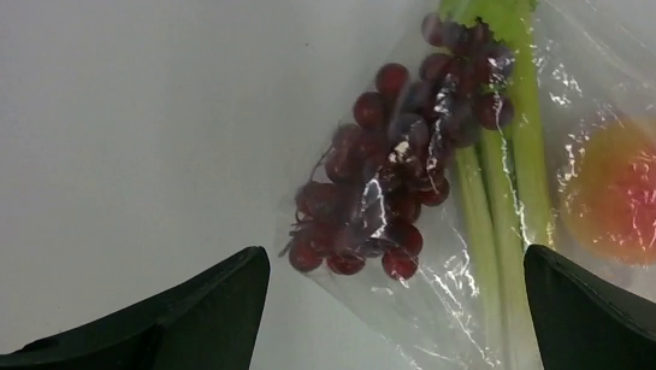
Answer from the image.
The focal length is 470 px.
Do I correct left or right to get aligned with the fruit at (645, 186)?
right
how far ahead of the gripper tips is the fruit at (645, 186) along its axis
65 mm
